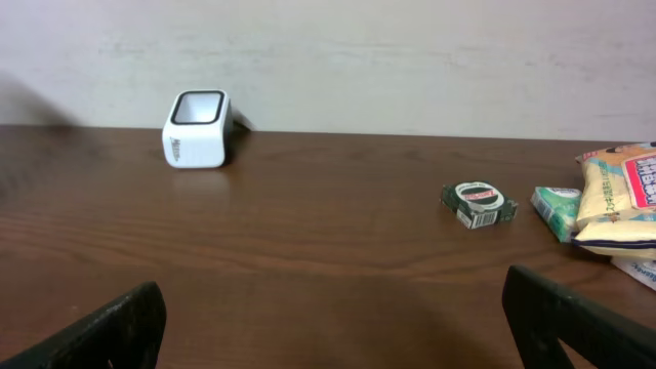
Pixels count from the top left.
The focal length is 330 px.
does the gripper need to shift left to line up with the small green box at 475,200 Nope
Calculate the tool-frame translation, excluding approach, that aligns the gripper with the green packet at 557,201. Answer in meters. Right 0.264 meters and down 0.105 meters
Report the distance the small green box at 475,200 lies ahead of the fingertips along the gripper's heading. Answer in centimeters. Approximately 27.3 centimeters
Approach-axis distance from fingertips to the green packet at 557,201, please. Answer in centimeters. Approximately 26.6 centimeters
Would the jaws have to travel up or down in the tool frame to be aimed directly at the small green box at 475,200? Down
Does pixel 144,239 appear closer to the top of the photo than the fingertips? Yep
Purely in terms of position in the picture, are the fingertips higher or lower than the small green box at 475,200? Lower
